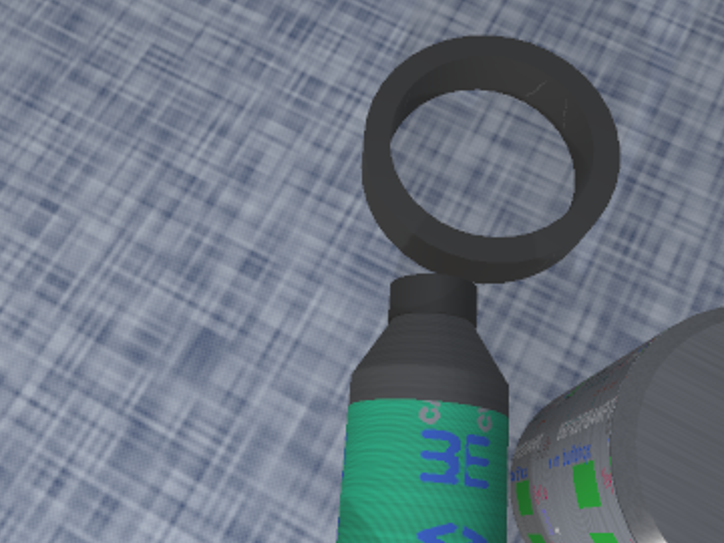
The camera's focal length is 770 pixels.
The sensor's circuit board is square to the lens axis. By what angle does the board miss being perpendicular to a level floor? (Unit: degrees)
71
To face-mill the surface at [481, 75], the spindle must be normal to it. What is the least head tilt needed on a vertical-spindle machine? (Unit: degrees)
90
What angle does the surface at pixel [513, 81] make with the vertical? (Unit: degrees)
0
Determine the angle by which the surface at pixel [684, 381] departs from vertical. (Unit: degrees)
90
